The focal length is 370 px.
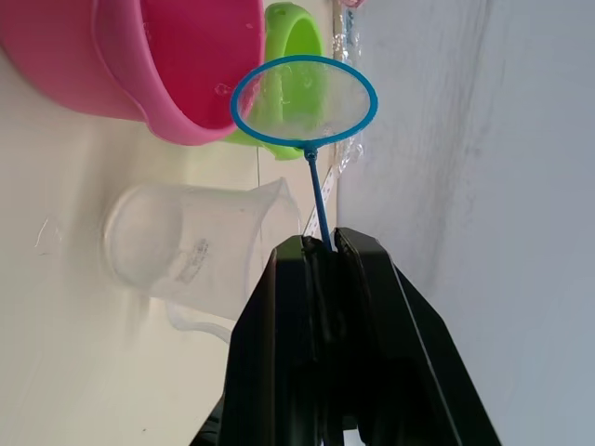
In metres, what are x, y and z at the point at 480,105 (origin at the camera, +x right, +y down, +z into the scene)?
(0.353, -0.218, 0.692)

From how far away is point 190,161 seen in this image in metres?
0.32

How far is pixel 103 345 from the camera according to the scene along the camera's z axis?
26.1cm

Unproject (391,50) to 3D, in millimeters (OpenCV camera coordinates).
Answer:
(186, -327, 703)

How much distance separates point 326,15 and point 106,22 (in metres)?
0.52

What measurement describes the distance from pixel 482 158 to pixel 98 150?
2.333ft

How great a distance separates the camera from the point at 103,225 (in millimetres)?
246

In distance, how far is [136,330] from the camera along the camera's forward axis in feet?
0.95

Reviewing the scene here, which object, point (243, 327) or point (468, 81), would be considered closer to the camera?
point (243, 327)

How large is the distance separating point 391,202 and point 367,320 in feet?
2.63

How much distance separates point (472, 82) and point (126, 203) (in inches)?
26.24

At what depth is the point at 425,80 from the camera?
70.6 centimetres

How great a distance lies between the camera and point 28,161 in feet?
0.63

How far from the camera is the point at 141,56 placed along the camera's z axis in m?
0.14

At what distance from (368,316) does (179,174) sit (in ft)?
0.90

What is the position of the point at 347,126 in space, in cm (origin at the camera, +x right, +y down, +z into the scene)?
(2.5, -4.5, 18.0)

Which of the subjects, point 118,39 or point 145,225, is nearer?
point 118,39

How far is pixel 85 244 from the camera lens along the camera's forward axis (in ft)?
0.78

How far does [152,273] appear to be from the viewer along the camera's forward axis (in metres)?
0.26

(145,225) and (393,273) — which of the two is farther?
(145,225)

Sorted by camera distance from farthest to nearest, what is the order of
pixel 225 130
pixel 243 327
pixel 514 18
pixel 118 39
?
1. pixel 514 18
2. pixel 225 130
3. pixel 118 39
4. pixel 243 327

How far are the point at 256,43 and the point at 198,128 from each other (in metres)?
0.08

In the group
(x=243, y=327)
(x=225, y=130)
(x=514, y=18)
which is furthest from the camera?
(x=514, y=18)
